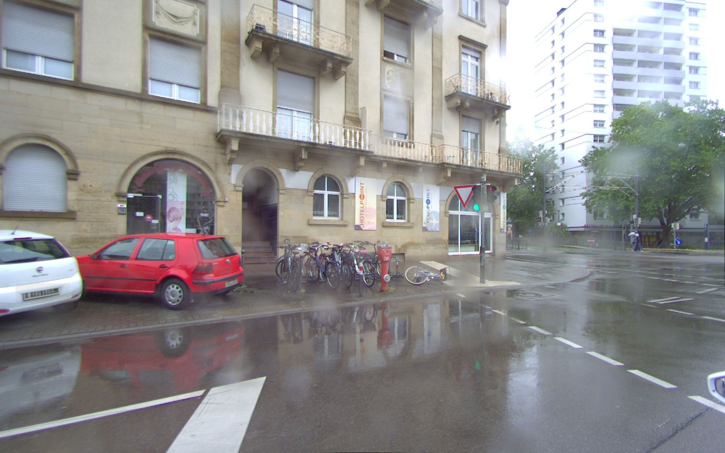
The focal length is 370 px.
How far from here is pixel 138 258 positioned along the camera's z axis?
7.42 m

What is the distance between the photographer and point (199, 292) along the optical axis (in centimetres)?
729

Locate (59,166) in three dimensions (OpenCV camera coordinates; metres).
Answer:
(-8.98, -1.77, 10.90)

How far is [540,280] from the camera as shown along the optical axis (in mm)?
12530

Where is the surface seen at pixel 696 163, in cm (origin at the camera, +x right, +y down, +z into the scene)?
(4216, -810, 4737)

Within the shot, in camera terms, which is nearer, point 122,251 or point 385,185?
point 122,251

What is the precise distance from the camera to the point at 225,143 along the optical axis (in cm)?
1293

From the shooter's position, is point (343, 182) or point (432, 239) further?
point (432, 239)

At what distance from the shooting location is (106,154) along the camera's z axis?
1137 cm

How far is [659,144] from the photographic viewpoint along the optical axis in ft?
164

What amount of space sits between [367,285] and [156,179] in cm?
1261

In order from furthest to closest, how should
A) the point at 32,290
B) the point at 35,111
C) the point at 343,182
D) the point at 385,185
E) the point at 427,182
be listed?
the point at 427,182 → the point at 385,185 → the point at 343,182 → the point at 35,111 → the point at 32,290

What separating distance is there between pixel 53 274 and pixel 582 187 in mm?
79095

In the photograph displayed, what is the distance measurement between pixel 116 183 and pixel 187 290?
645cm

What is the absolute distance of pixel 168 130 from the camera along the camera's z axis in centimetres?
1228

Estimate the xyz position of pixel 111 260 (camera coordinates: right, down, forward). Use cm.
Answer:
(-514, 61, 753)

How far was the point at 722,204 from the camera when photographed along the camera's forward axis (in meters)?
47.2

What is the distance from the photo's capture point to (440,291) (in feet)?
31.6

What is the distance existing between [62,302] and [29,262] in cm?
111

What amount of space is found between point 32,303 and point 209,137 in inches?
321

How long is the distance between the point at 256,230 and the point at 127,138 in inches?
246

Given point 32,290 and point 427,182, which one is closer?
point 32,290

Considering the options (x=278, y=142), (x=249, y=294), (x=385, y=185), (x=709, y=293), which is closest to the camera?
(x=249, y=294)
